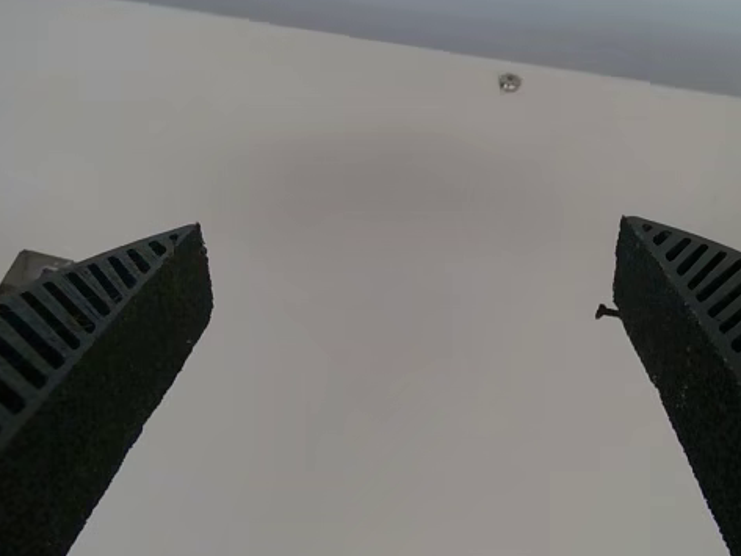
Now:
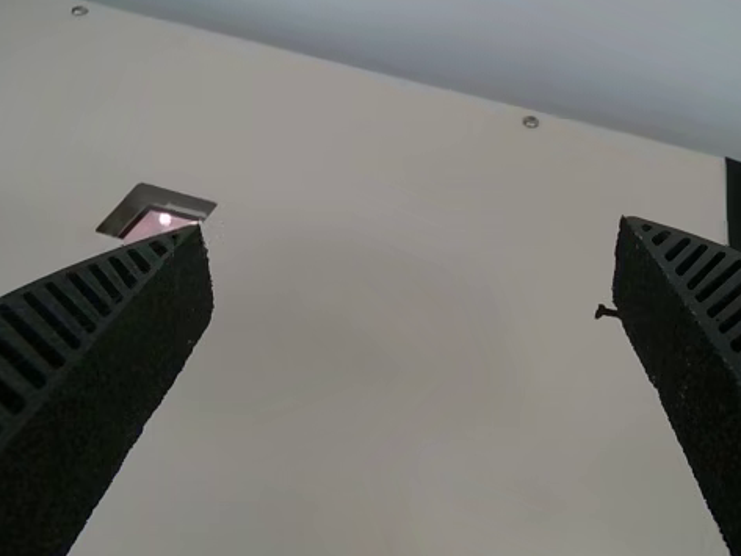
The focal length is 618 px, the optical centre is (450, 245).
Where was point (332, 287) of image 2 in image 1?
[257, 386]
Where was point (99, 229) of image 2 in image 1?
out of view
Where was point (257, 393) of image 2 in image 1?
[167, 554]
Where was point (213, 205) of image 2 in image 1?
hidden
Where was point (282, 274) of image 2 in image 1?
[196, 373]
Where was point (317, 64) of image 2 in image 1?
[237, 34]
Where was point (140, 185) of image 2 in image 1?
[26, 254]
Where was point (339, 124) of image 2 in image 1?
[265, 127]
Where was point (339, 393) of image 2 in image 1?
[264, 548]
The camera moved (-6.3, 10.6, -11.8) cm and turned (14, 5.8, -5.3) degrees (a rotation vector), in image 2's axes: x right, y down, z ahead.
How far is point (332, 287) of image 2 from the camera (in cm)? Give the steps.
Match in image 1: (257, 386)
Lens distortion: small
With the camera's turn undone = (257, 386) rotated by (-14, -5.8, 5.3) degrees = (143, 543)
Shift in y = 543 − 287 = 256 px
Pixels from centre = 543 − 245 = 298 px
Depth = (focal length × move down − pixels from centre × move ahead) / shift = (618 × 10.6 − 298 × (-11.8)) / 256 = (6550.8 − (-3516.4)) / 256 = 10067.2 / 256 = 39.3 cm
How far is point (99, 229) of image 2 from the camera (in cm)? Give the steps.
Match in image 1: out of view, so can't triangulate
Depth ≈ 40.7 cm
